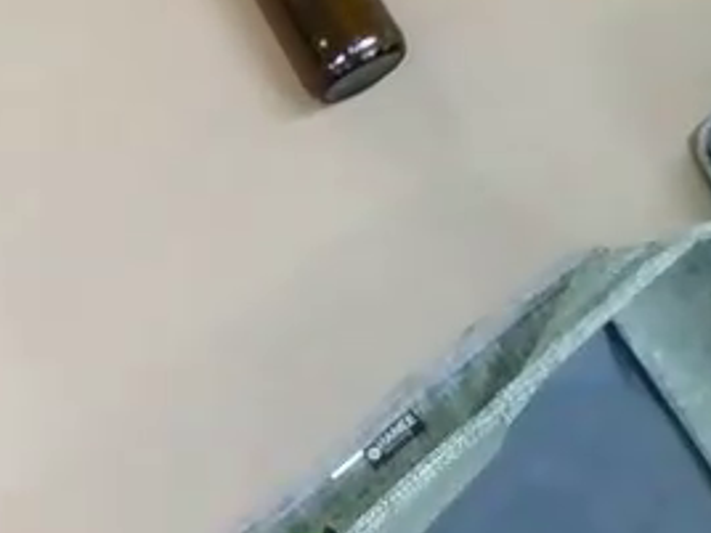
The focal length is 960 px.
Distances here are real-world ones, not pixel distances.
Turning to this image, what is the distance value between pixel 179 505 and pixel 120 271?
113mm

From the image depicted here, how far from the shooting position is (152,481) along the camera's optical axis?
0.44m

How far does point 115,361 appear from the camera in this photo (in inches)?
17.65

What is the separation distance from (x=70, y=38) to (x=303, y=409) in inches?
8.73

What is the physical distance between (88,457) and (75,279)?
8.3 cm

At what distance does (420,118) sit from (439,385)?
0.469 feet

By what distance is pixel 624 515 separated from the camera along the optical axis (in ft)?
1.58

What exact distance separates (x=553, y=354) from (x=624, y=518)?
147 mm

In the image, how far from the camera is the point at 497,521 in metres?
0.47

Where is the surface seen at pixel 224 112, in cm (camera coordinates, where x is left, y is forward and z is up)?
(6.8, 48.4, 7.8)

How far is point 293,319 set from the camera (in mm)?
472

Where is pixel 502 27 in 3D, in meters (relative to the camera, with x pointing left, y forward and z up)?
(-0.080, 0.533, 0.137)

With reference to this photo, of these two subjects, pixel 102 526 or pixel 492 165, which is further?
pixel 492 165

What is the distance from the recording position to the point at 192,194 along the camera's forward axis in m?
0.47

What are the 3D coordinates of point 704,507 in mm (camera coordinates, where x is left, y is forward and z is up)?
(-189, 492, -133)

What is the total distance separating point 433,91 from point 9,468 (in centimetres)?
28.9

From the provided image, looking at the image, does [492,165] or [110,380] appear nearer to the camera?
[110,380]

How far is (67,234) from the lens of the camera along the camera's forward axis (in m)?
0.46

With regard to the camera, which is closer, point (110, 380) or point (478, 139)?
point (110, 380)

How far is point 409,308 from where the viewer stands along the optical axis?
487 millimetres

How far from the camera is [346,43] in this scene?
0.46m
